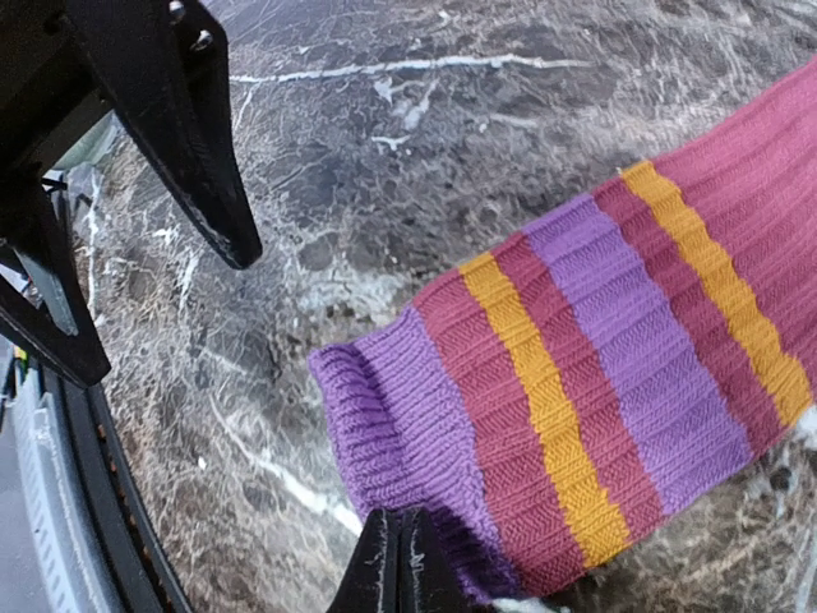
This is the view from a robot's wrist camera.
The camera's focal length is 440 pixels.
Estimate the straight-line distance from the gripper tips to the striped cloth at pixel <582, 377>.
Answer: approximately 5.5 centimetres
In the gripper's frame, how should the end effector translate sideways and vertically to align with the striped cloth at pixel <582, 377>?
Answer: right 4.0 centimetres / up 3.5 centimetres
